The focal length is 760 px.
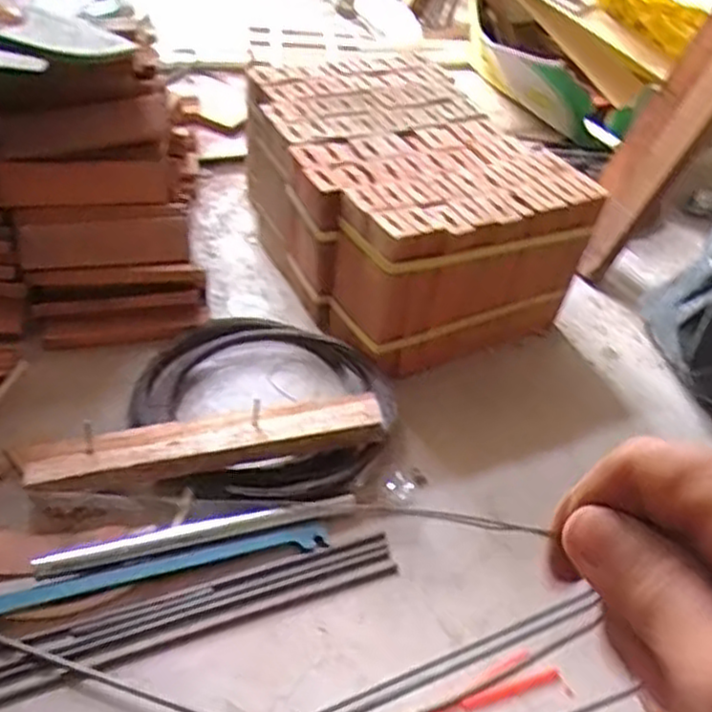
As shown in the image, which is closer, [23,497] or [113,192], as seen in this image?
[23,497]

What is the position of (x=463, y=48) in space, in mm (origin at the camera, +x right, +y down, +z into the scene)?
(283, -807, 1990)

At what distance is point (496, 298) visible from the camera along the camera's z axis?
3.627 ft

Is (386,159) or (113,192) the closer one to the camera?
(386,159)

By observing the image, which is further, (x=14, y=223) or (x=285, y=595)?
(x=14, y=223)

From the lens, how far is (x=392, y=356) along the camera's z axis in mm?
1052

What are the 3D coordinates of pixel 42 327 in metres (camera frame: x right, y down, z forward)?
(-0.425, -0.039, 1.028)

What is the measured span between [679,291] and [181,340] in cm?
73.5

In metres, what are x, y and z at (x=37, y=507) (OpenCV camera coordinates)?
(-0.348, 0.166, 0.828)

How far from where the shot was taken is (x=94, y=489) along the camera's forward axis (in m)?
0.841

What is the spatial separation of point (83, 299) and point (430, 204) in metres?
0.489

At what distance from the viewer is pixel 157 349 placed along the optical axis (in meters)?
1.076

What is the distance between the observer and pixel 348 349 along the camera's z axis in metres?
1.084

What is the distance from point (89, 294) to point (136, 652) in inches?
19.53

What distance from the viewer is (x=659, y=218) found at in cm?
147.9

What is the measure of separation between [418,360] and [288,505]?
32.0cm

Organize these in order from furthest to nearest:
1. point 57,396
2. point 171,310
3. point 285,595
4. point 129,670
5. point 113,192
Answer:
1. point 113,192
2. point 171,310
3. point 57,396
4. point 285,595
5. point 129,670

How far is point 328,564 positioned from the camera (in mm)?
851

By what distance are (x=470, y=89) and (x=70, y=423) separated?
1329 mm

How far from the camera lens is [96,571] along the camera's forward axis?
78.3 cm

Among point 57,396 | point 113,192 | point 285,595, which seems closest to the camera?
point 285,595

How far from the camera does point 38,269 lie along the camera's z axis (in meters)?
1.035

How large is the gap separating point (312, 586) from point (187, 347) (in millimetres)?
397
